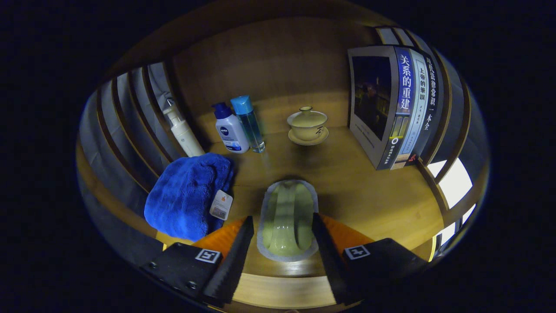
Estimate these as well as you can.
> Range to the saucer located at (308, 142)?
292 mm
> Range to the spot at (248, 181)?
257 mm
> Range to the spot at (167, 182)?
194 mm
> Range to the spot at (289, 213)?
135 mm
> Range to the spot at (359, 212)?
168 mm
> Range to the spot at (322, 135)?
295 mm
